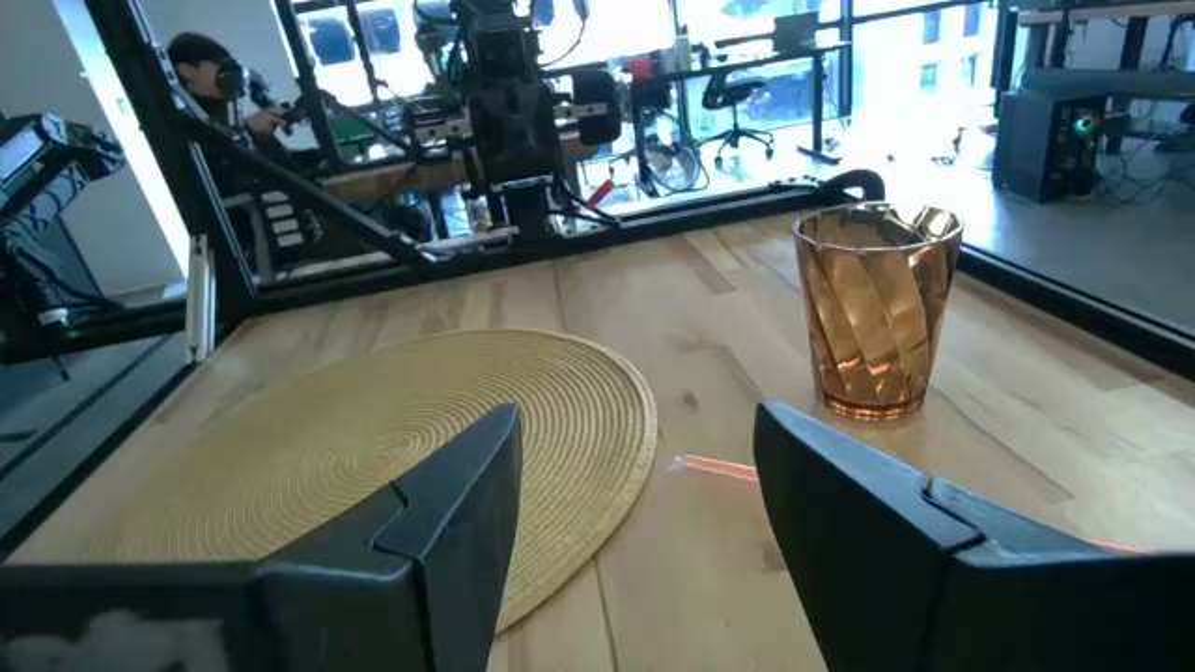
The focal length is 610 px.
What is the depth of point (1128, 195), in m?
2.875
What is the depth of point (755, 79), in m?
4.178
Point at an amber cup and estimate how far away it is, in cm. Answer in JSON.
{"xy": [865, 282], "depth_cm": 32.4}
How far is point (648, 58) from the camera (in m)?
3.959
